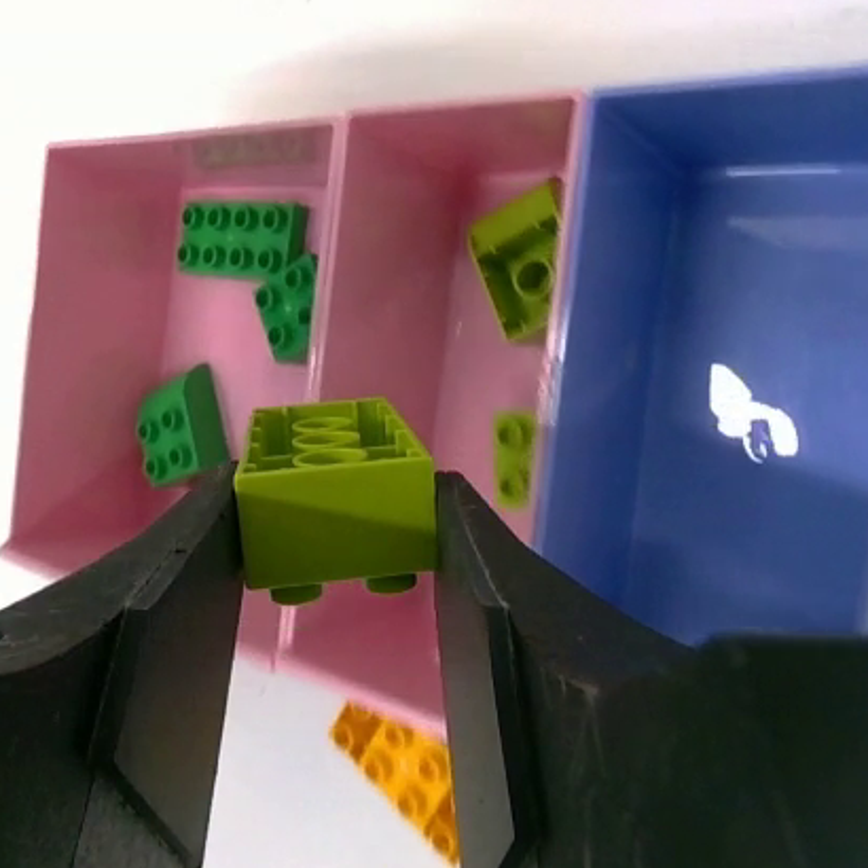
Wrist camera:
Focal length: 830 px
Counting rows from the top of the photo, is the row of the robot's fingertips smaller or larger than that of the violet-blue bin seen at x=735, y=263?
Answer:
larger
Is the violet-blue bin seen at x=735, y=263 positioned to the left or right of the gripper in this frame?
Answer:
right
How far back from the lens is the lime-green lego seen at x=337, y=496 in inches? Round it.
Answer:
5 inches
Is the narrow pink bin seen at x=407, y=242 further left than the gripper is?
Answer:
no
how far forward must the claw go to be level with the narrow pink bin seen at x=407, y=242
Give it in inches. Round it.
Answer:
5 inches
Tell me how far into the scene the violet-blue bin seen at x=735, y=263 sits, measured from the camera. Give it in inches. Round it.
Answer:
10 inches
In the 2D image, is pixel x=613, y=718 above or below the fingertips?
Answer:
below
